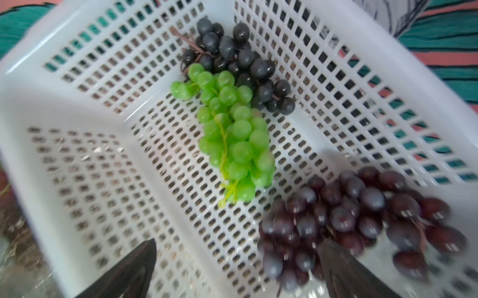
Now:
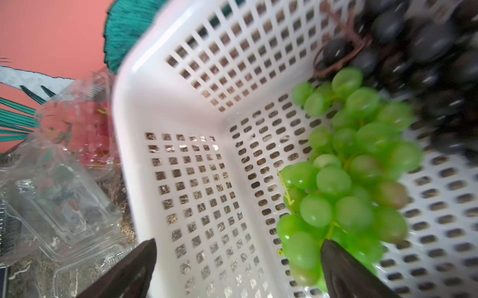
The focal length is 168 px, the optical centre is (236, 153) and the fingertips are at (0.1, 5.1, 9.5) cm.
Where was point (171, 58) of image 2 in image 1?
[49, 65]
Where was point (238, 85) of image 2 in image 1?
[126, 87]
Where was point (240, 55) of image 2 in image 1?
[119, 63]
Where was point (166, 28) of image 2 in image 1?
[39, 40]
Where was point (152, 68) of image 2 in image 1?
[29, 73]
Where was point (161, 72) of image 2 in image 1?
[40, 77]
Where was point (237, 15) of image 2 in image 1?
[105, 32]
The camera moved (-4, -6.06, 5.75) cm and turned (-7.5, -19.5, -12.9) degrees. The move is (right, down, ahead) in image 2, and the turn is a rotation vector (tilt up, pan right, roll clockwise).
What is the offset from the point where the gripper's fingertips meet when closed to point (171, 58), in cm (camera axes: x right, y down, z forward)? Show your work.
Same point in image 1: (49, 65)
Lens distortion: small
Without the rotation = (49, 65) rotated by (7.5, 19.5, 12.9) degrees = (156, 32)
Shift in y = 32 − 58 = -26 px
Pixels from centre = 32 − 153 = -121 px
Depth = (focal length × move down − pixels from centre × move ahead) ÷ shift = (168 × (-6.06) − (-121) × 5.75) ÷ (-26) = (-1018.08 − (-695.75)) ÷ (-26) = -322.33 ÷ (-26) = 12.4 cm
Right of the camera ≈ -4.9 cm
Down from the camera ≈ -6.5 cm
From the fingertips = (right, down, depth) − fingertips = (-4.9, -6.5, 12.4) − (0.1, 5.1, 9.5) = (-5.0, -11.6, 2.9) cm
Between the fingers? no
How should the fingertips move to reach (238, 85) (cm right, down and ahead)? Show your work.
Same point in image 1: (126, 87)
Lens distortion: small
Without the rotation = (126, 87) rotated by (7.5, 19.5, 12.9) degrees = (208, 55)
Shift in x = 208 − 238 = -30 px
Pixels from centre = 208 − 236 = -28 px
Depth = (focal length × move right − pixels from centre × move ahead) ÷ shift = (168 × (-4) − (-28) × 5.75) ÷ (-30) = (-672 − (-161)) ÷ (-30) = -511 ÷ (-30) = 17.0 cm
Right of the camera ≈ 0.2 cm
Down from the camera ≈ -6.5 cm
From the fingertips = (right, down, depth) − fingertips = (0.2, -6.5, 17.0) − (0.1, 5.1, 9.5) = (0.1, -11.6, 7.5) cm
Between the fingers? no
